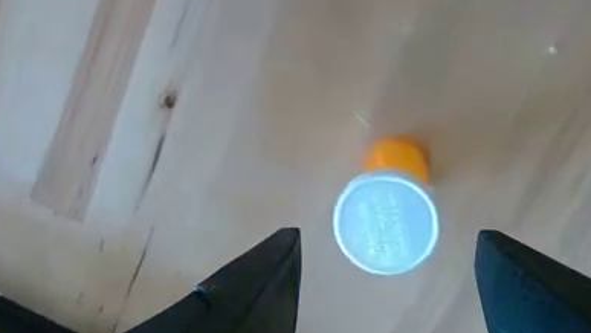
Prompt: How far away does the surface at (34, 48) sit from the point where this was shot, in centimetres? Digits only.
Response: 20.3

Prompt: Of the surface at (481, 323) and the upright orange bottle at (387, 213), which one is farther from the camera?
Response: surface at (481, 323)

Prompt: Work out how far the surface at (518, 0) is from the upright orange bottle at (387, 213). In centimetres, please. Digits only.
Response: 9.0

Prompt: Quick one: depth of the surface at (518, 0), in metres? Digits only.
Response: 0.156

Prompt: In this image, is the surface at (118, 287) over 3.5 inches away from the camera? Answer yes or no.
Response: Yes

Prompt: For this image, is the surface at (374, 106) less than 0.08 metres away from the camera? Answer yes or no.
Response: No

